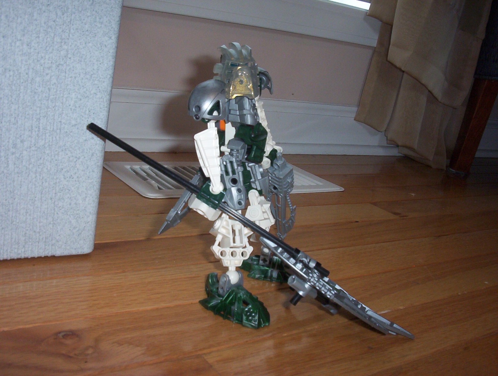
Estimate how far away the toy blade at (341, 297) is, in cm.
39.1
